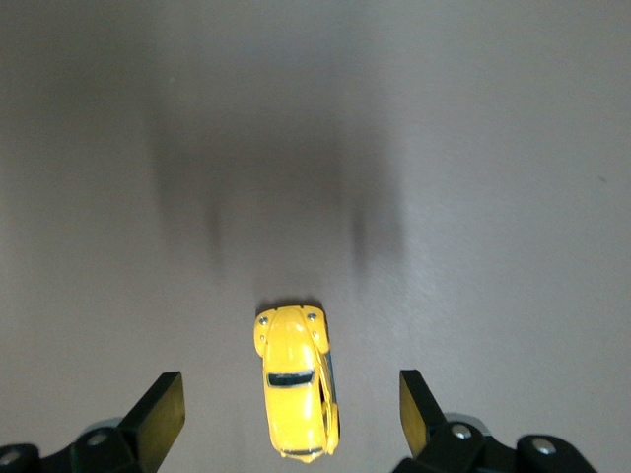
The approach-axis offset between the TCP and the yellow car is 5.7cm.
